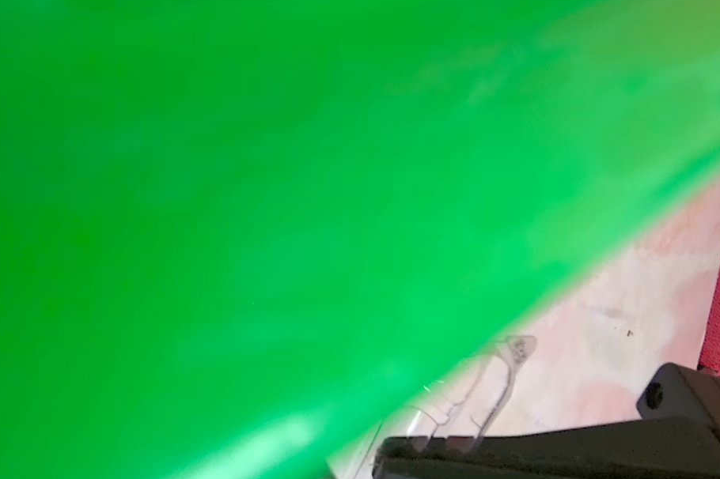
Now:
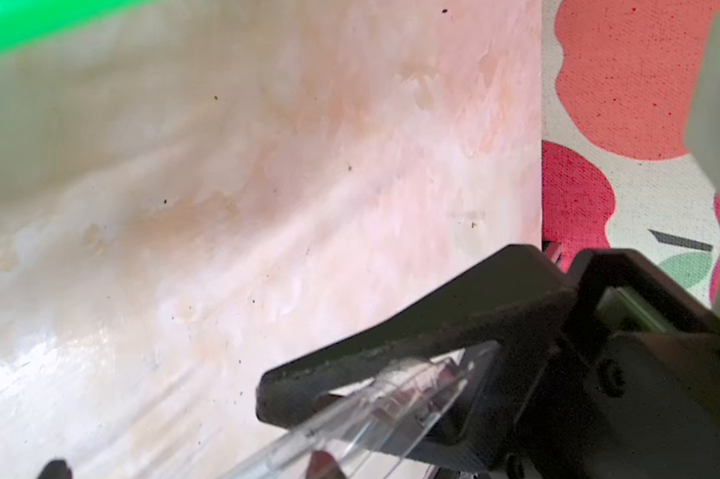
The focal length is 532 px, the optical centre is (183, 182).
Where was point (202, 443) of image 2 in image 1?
out of view
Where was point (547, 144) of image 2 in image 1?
out of view
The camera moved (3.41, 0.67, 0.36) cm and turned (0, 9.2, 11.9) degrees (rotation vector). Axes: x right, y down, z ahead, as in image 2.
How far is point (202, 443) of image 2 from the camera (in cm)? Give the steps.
In image 1: out of view, so can't triangulate
Estimated depth ≈ 19.9 cm
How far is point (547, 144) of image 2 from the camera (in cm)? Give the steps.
In image 1: out of view, so can't triangulate
Estimated depth ≈ 56.3 cm
